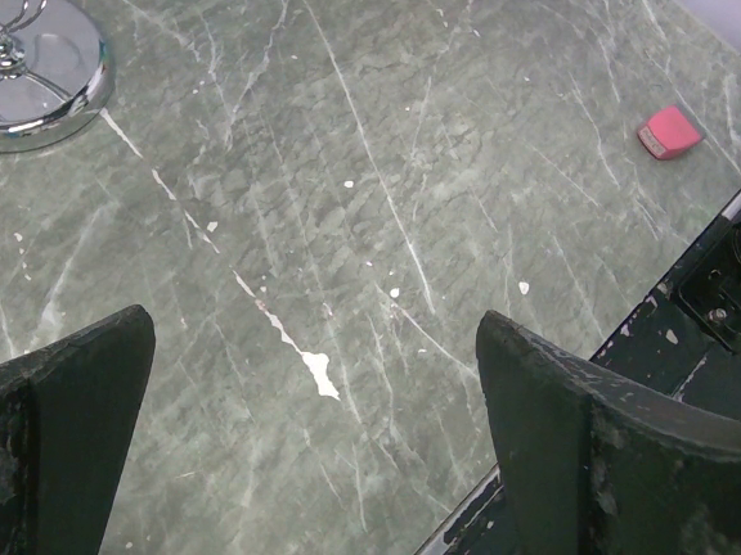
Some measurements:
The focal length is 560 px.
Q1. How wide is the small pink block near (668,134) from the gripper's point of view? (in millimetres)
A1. 48

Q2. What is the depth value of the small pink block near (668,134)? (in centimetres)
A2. 51.2

